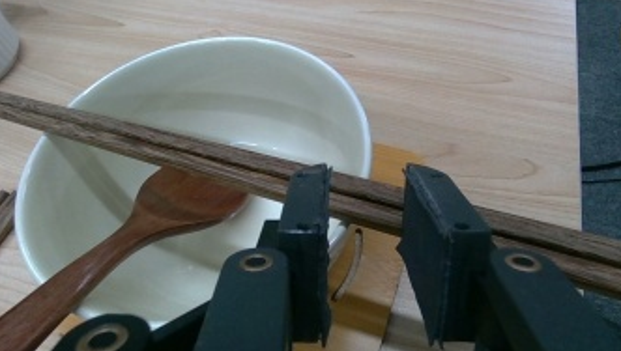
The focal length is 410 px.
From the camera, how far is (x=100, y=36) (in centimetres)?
30.2

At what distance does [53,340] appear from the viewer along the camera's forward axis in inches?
7.14

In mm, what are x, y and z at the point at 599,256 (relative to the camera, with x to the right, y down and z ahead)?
(61, 17, 83)

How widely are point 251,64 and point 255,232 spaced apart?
7.9cm

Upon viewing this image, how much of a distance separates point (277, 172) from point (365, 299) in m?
0.085

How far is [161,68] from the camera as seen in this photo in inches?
6.95

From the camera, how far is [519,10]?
273mm

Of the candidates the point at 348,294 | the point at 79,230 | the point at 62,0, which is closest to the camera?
the point at 79,230

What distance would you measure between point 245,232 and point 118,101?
0.081m

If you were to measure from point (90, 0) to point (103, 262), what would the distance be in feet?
0.948

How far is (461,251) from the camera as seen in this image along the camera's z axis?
7.2cm

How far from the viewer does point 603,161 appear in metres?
0.873

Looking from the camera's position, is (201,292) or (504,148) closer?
(201,292)

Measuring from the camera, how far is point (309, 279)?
0.251 ft

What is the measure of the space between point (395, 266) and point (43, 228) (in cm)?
13.5

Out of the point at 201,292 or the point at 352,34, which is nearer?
the point at 201,292

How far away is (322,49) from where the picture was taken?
0.887 feet

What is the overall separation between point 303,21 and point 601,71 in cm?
106.7

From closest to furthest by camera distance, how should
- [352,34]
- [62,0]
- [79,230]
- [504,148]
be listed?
[79,230]
[504,148]
[352,34]
[62,0]

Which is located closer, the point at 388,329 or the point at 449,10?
the point at 388,329

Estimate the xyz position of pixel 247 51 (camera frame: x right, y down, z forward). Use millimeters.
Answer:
(-27, -53, 175)

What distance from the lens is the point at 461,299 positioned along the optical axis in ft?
0.246

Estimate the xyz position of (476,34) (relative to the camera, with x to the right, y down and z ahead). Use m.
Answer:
(0.110, -0.094, 0.263)
